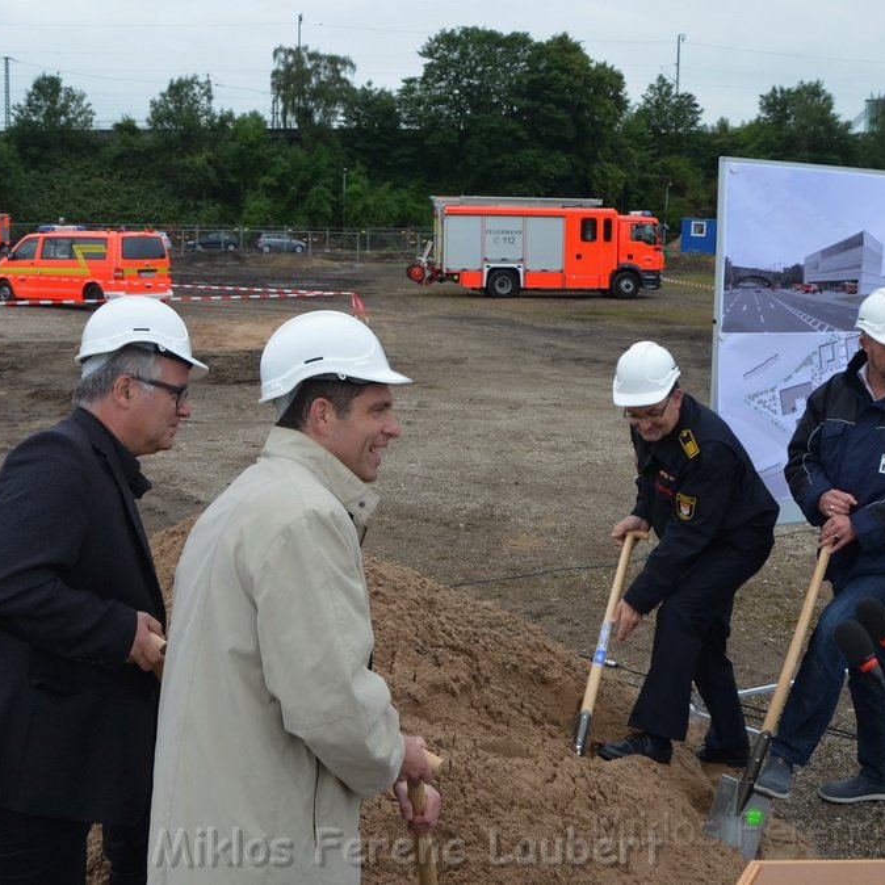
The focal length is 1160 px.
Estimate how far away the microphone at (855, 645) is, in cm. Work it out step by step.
Edges: (841, 622), (876, 679)
Actual span across the line of sight ≈ 13.2 cm
Span in pixels = √((876 − 841)² + (679 − 622)²) = 67 px
Depth = focal length × actual span ÷ span in pixels = 1160 × 13.2 ÷ 67 = 228.5 cm
